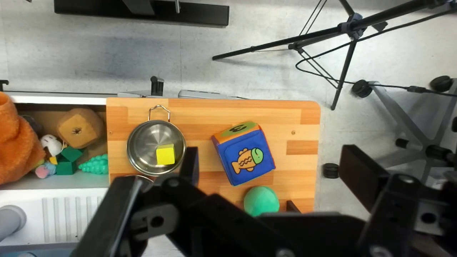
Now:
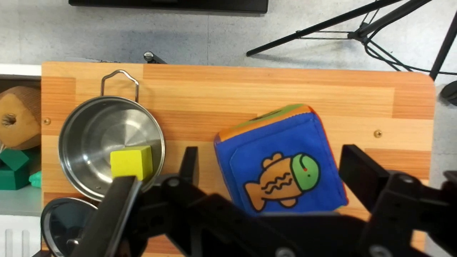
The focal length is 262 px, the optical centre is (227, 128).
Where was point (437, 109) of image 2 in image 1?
[349, 100]
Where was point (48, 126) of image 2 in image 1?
[111, 135]
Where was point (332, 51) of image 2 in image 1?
[278, 57]
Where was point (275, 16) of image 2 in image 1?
[234, 28]
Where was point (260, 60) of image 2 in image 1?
[223, 63]
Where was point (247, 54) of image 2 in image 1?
[212, 58]
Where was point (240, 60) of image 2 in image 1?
[207, 63]
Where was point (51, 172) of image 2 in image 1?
[115, 162]
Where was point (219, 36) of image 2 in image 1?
[189, 43]
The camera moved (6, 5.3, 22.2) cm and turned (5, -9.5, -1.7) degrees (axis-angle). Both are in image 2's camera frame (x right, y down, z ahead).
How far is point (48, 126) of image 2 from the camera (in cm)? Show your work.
Same point in image 1: (111, 135)
Lens distortion: small
Corrected for the turn = (111, 135) rotated by (-5, 9.5, 1.7) degrees = (159, 154)
Parallax in x = 159 - 48 = 111 px
Pixels from centre = 159 - 227 = -68 px
Depth = (focal length · move right - pixels from centre · move ahead) / parallax = (262 · 6 - (-68) · 22.2) / 111 = (1572 - (-1509.6)) / 111 = 3081.6 / 111 = 27.8 cm
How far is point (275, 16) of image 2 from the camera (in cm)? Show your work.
Same point in image 1: (234, 28)
Lens distortion: small
Corrected for the turn = (234, 28) rotated by (-5, 9.5, 1.7) degrees = (280, 53)
Parallax in y = 53 - 16 = 37 px
Pixels from centre = 53 - 128 = -75 px
Depth = (focal length · move down - pixels from centre · move ahead) / parallax = (262 · 5.3 - (-75) · 22.2) / 37 = (1388.6 - (-1665)) / 37 = 3053.6 / 37 = 82.5 cm
